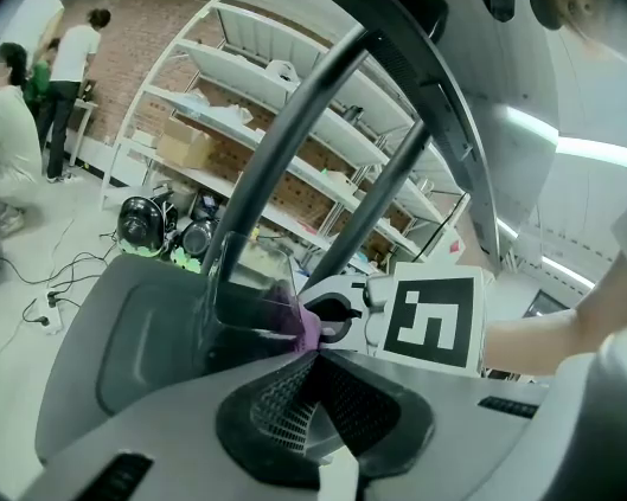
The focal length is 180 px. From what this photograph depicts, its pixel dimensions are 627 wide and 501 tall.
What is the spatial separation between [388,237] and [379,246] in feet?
0.55

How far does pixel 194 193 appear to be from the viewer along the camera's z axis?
1.34 meters

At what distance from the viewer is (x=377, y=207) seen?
0.33 meters

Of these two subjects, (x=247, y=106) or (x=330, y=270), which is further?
(x=247, y=106)

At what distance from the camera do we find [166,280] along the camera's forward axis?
18.6 cm

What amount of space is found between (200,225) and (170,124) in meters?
0.68

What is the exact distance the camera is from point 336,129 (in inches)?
50.31

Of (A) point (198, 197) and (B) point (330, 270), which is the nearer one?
(B) point (330, 270)

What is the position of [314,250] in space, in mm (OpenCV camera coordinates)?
(14, -2, 2100)

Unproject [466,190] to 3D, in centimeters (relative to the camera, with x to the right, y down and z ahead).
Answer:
(32.7, -13.6, 30.8)

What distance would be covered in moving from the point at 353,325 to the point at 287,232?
1935 millimetres

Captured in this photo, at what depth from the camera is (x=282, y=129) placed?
0.21 m

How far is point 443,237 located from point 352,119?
151.5cm

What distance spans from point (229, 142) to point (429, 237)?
7.883ft

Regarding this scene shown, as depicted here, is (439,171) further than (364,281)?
Yes

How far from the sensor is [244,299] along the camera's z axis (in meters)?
0.12

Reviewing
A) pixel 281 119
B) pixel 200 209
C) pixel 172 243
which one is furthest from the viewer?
pixel 200 209

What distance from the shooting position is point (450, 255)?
73.69 inches

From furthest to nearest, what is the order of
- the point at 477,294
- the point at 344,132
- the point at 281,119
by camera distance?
the point at 344,132 > the point at 281,119 > the point at 477,294

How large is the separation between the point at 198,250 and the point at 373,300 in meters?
1.15

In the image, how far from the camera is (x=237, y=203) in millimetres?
228

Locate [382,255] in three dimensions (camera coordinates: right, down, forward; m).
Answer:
(0.920, 0.056, 2.305)

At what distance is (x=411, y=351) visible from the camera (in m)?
0.09
